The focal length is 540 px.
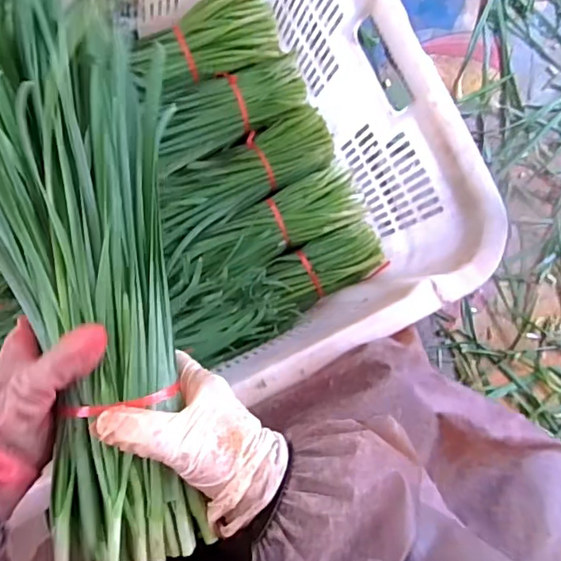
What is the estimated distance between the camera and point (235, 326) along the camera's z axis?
608 millimetres

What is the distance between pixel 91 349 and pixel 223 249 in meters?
0.365

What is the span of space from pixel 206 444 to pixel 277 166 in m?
0.461

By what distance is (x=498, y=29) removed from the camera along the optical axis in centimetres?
103.6

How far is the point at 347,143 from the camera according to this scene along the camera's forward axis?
2.308 ft

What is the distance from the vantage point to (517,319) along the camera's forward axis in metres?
0.975

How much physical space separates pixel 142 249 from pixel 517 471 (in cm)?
39.0

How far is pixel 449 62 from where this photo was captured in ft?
3.277

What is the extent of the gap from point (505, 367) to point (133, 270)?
79.2 cm

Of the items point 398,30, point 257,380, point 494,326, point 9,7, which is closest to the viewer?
point 9,7

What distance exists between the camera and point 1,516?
0.989 ft

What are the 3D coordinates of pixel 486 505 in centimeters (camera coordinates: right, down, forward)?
(17.2, 19.3, 49.7)

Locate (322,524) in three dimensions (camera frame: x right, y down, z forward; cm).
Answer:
(2.0, 12.5, 28.6)

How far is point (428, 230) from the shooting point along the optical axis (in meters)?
0.628

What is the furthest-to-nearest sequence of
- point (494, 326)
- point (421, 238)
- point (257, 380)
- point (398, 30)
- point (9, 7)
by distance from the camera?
point (494, 326), point (421, 238), point (398, 30), point (257, 380), point (9, 7)

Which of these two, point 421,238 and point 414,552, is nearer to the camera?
point 414,552

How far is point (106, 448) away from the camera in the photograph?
0.305m

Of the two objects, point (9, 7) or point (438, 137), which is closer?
point (9, 7)

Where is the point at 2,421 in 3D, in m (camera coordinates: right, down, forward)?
(-0.157, 0.080, 0.287)

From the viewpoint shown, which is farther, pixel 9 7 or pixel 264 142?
pixel 264 142

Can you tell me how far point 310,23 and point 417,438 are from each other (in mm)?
493

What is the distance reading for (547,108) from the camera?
1056mm

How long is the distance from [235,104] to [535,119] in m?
0.628
